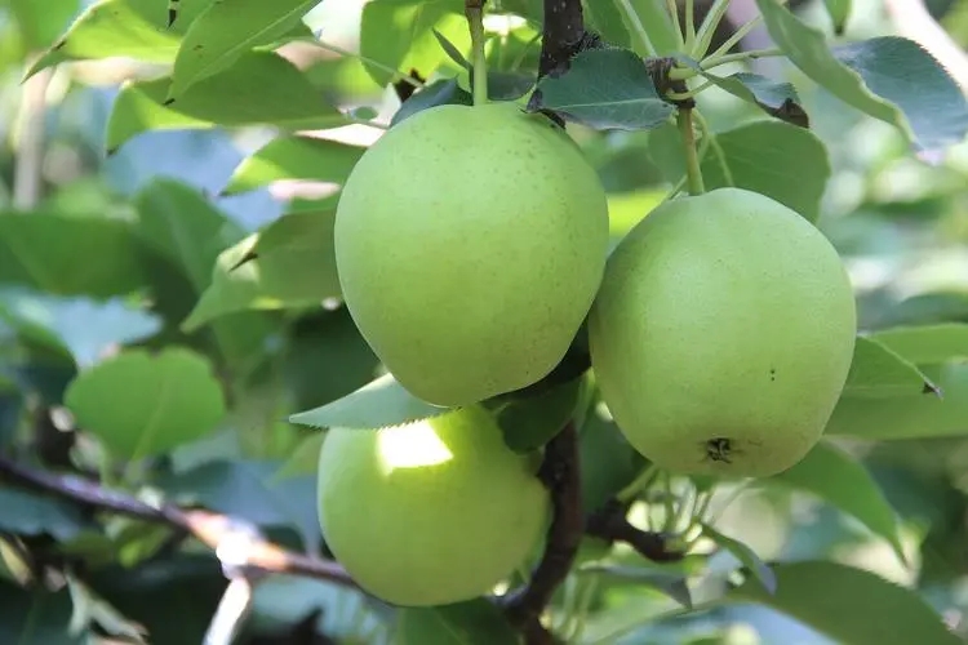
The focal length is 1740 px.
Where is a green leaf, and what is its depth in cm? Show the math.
Location: (214, 106)
Edge pixels: (111, 111), (318, 93)
Apparent size = √((318 − 111)² + (111 − 93)²) = 208 px
Actual size ≈ 6.1 cm
Depth = focal length × actual size ÷ apparent size = 1740 × 6.1 ÷ 208 = 51.0 cm
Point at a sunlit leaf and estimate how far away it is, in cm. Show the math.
Location: (369, 408)
Edge pixels: (289, 418), (445, 408)
Apparent size = √((445 − 289)² + (418 − 408)²) = 156 px
Actual size ≈ 4.3 cm
Depth = focal length × actual size ÷ apparent size = 1740 × 4.3 ÷ 156 = 48.0 cm
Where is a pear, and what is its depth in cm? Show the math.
Location: (471, 248)
Edge pixels: (443, 405), (497, 103)
Apparent size = √((497 − 443)² + (405 − 103)²) = 307 px
Actual size ≈ 7.2 cm
Depth = focal length × actual size ÷ apparent size = 1740 × 7.2 ÷ 307 = 40.8 cm
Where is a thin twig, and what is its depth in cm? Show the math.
Location: (629, 533)
Edge pixels: (593, 514), (680, 559)
Apparent size = √((680 − 593)² + (559 − 514)²) = 98 px
Actual size ≈ 3.1 cm
Depth = focal length × actual size ÷ apparent size = 1740 × 3.1 ÷ 98 = 55.0 cm
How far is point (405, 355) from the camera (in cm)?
41.2
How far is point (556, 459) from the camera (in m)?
0.514
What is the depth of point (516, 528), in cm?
51.3
